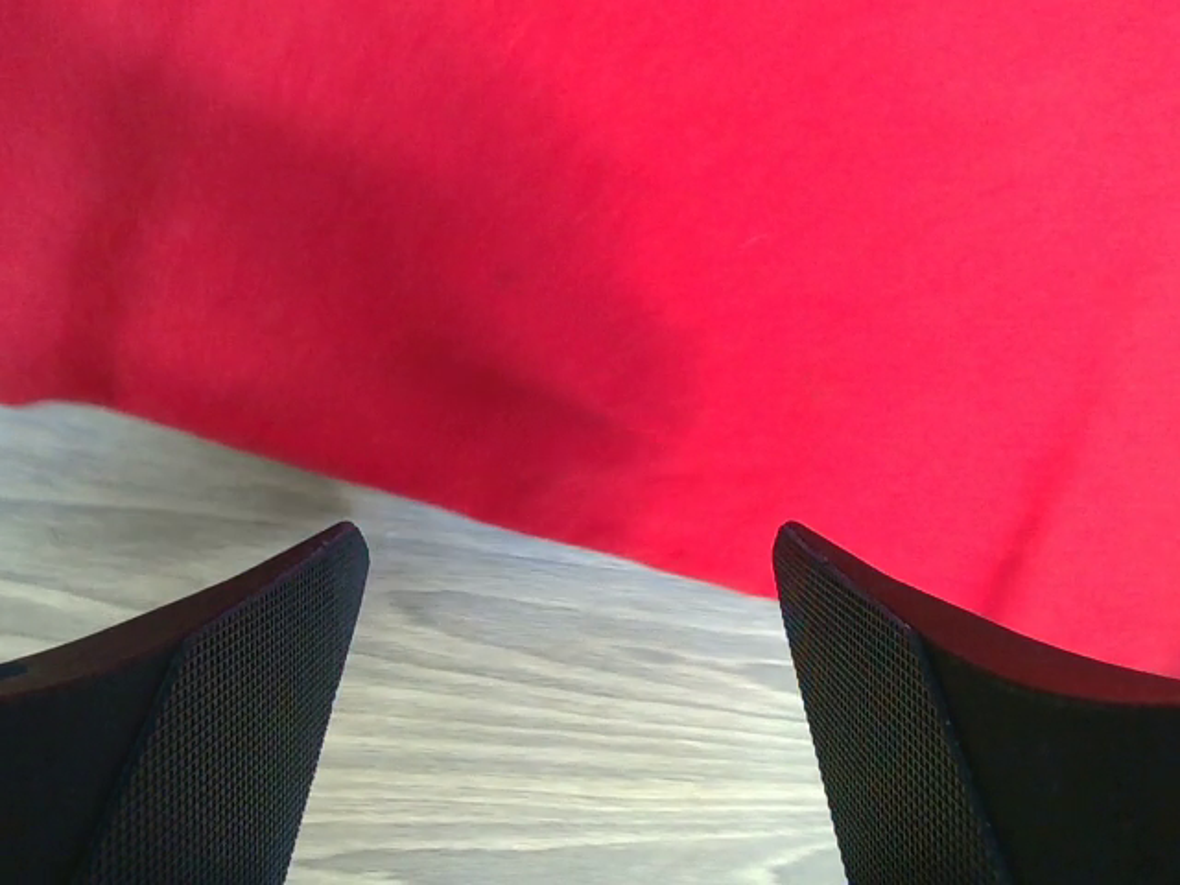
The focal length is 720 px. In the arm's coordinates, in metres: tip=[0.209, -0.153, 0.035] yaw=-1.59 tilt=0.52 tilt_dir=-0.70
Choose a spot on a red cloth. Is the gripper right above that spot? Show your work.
Red cloth: pixel (657, 281)
Spot straight below the gripper: (531, 484)
Error right in the image ≈ 0.030 m
Error up in the image ≈ 0.046 m
Image right, in the arm's axes = (cos(yaw), sin(yaw)) = (cos(-1.59), sin(-1.59)) = (-0.019, -1.000)
Image up, in the arm's axes = (-sin(yaw), cos(yaw)) = (1.000, -0.019)
Move = error right * image right + error up * image up = 0.030 * (-0.019, -1.000) + 0.046 * (1.000, -0.019) = (0.045, -0.031) m
Target = tip + move = (0.209, -0.153) + (0.045, -0.031) = (0.254, -0.184) m
Length of the move = sqrt(0.045^2 + (-0.031)^2) = 0.055 m
Lined up (within 0.02 m)? 0.055 >= 0.02, so no
